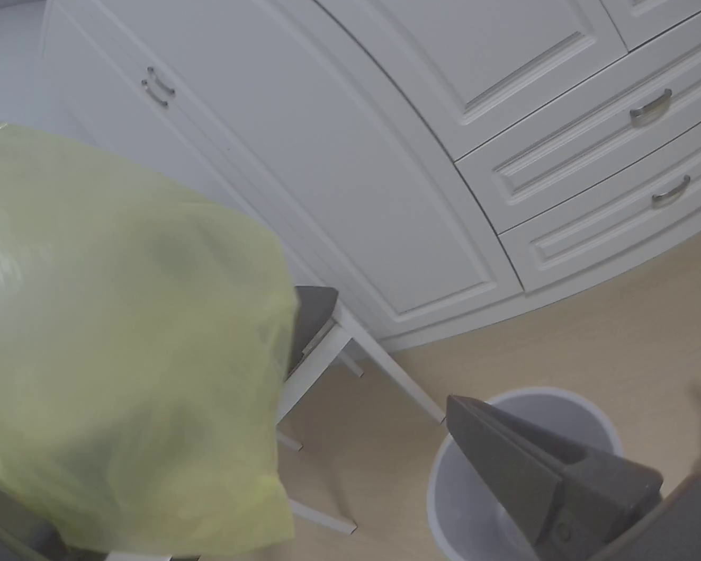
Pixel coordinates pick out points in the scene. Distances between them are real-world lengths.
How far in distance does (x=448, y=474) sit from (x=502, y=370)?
0.369 metres

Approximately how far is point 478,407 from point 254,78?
0.631 meters

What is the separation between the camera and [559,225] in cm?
49.5

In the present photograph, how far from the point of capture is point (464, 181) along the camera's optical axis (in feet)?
1.664

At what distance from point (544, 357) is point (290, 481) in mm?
783

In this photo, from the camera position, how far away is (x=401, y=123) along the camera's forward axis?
46.2 centimetres

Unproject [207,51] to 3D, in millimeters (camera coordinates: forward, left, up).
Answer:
(424, 293, 495)

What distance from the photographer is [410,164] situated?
0.510 meters

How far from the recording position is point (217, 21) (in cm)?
37.9

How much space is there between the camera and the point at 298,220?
0.665m

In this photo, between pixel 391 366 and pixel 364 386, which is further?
pixel 364 386

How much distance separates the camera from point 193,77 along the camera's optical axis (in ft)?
1.536

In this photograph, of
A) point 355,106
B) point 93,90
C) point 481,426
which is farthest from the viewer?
point 93,90

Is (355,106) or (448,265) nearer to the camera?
(355,106)

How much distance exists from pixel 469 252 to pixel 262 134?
529mm

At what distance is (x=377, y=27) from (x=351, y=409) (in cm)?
96.6

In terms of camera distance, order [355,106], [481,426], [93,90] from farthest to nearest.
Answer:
[93,90] → [355,106] → [481,426]

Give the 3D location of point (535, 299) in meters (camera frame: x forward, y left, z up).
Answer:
(0.632, -0.465, -0.051)

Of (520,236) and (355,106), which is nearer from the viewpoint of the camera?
(355,106)

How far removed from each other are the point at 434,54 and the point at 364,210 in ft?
1.113

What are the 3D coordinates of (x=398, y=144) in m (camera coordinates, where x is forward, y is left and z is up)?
(0.490, -0.097, 0.256)

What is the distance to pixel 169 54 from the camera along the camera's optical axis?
0.433 metres

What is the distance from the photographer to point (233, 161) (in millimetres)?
595
